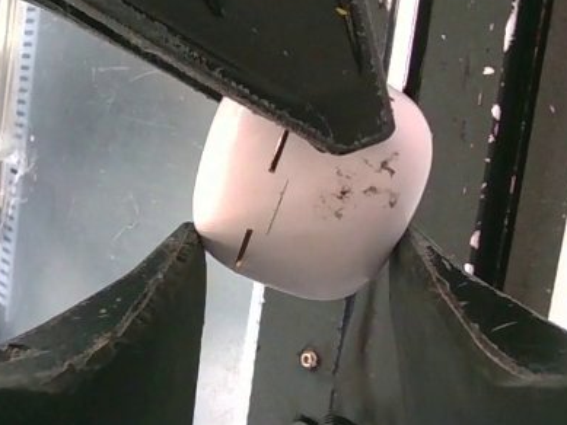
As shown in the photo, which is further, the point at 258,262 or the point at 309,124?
the point at 258,262

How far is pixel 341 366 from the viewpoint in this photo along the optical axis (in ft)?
1.030

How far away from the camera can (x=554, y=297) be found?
24.2 centimetres

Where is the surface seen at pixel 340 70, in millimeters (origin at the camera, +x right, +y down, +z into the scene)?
(10, -24, 106)

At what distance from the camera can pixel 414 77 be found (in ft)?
0.928

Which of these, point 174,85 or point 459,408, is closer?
point 459,408

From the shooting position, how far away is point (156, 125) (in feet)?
1.407

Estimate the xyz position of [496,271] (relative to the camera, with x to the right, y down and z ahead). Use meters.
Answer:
(0.090, 0.025, 0.267)

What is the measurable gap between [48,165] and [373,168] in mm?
484

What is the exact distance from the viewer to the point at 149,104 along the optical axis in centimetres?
43.4

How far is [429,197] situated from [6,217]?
47.4 centimetres

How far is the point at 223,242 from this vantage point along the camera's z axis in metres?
0.130

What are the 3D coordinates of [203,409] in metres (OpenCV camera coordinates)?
(-0.049, 0.120, 0.396)

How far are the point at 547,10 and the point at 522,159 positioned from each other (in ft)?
0.200

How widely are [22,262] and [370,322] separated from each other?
402mm

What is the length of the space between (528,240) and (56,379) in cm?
22.4

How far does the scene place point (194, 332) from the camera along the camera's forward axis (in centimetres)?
12.8

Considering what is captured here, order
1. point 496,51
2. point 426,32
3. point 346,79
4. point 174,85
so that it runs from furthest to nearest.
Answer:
1. point 174,85
2. point 426,32
3. point 496,51
4. point 346,79

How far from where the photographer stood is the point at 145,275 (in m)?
0.112

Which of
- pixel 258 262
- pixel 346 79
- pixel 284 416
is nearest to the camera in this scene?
pixel 346 79

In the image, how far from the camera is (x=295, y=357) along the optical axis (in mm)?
334

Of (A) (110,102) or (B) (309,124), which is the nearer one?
(B) (309,124)

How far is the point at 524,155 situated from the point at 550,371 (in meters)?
0.203
